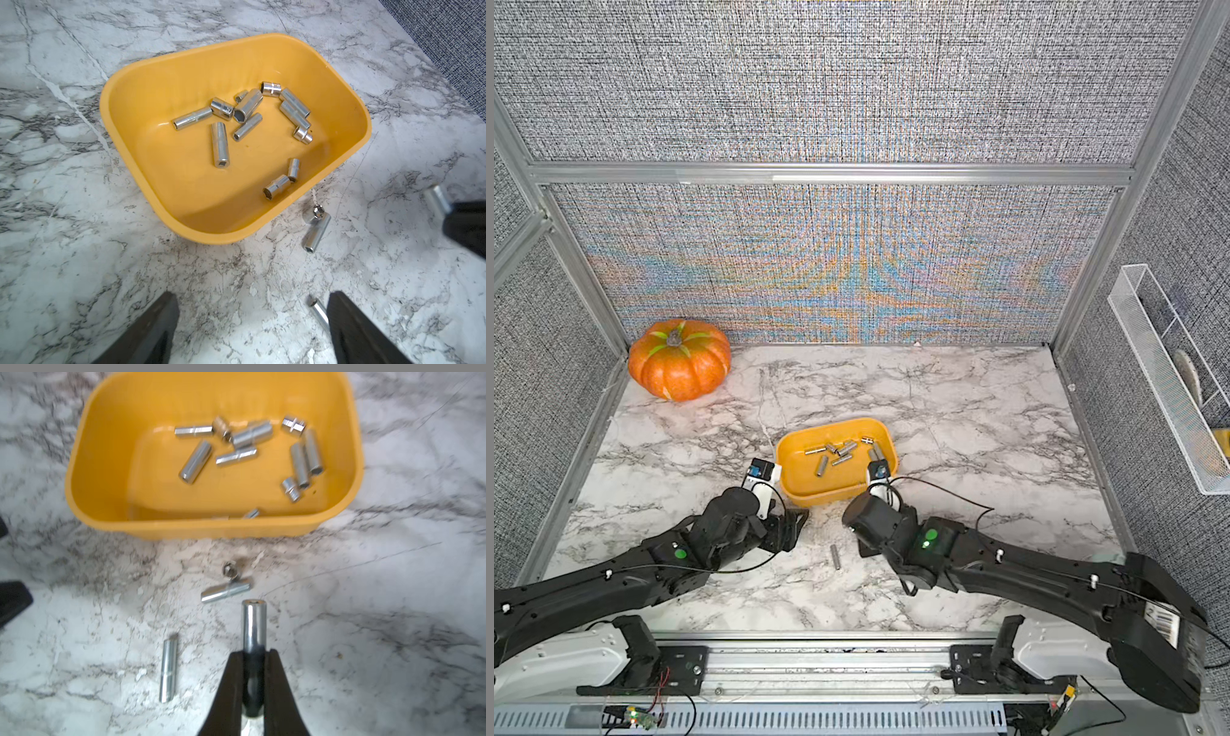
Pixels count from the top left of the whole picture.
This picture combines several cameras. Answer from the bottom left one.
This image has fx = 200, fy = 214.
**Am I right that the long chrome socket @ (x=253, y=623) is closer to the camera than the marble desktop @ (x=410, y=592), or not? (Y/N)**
Y

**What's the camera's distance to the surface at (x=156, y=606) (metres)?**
0.211 metres

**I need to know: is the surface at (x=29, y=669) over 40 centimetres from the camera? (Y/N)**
N

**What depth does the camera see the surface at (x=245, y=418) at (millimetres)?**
243 millimetres

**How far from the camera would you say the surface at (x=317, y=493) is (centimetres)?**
21.8 centimetres

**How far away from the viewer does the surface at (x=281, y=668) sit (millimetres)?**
83 millimetres

